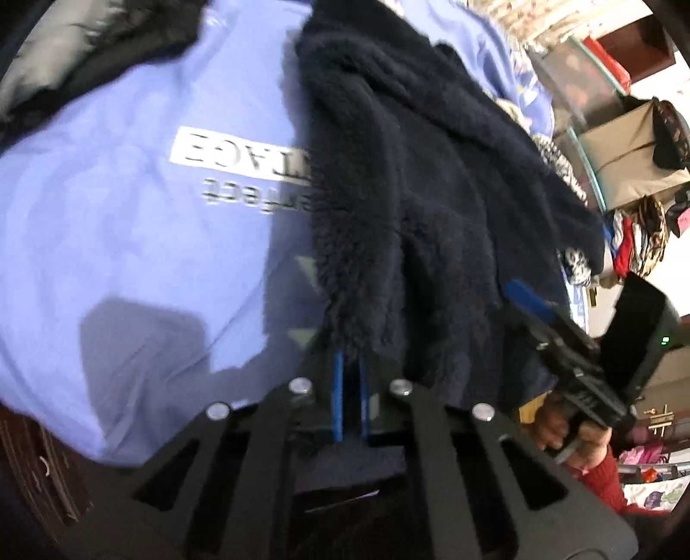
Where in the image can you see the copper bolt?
I can't see the copper bolt here.
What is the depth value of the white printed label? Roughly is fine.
17 cm
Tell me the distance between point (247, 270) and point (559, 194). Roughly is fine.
56 cm
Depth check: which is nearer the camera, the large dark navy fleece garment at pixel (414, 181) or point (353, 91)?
point (353, 91)
